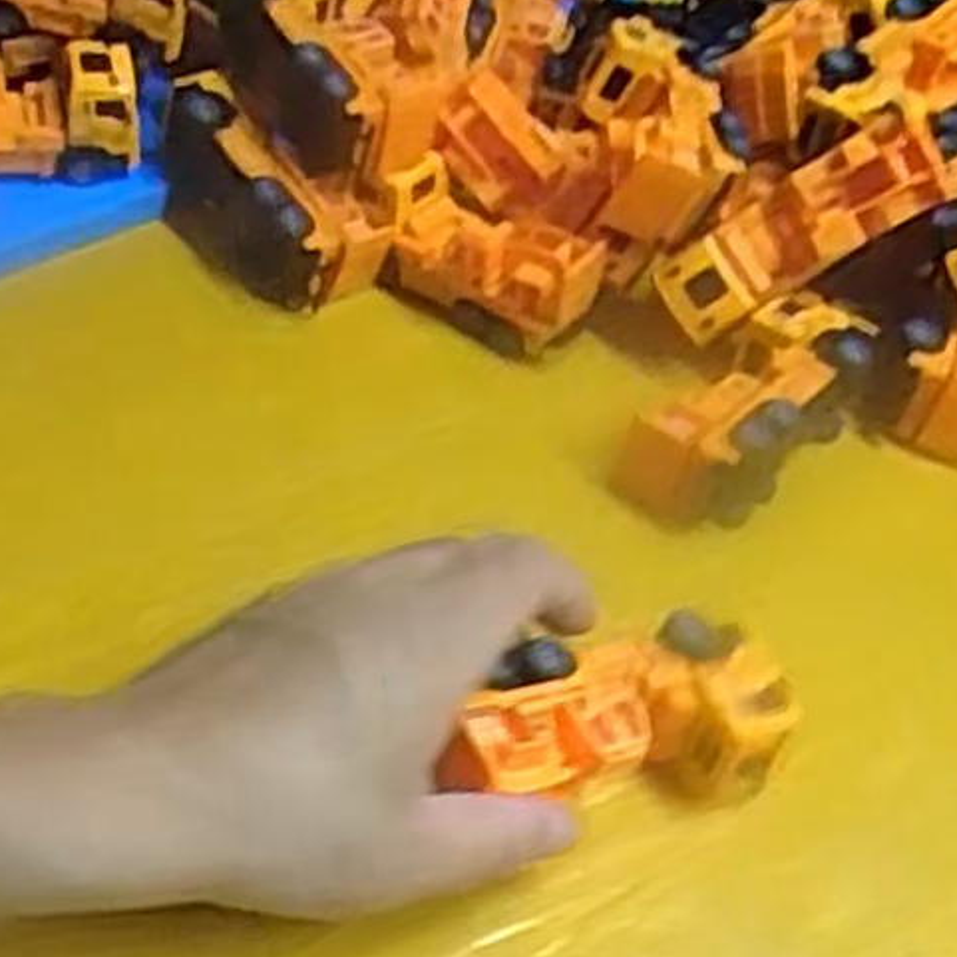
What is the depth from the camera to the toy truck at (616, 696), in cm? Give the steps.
Edge pixels: (465, 707), (796, 723)
Physical span parallel to the image plane ≈ 9.4 cm
Span in the image = √((796 − 465)² + (723 − 707)²) = 331 px
Focal length ≈ 1520 px
Depth = focal length × physical span ÷ span in the image = 1520 × 9.4 ÷ 331 = 43.2 cm
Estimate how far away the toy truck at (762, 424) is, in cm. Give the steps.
Edge pixels: (640, 512), (864, 319)
Physical span parallel to the image plane ≈ 10.3 cm
Span in the image = √((864 − 640)² + (512 − 319)²) = 296 px
Depth = focal length × physical span ÷ span in the image = 1520 × 10.3 ÷ 296 = 52.9 cm
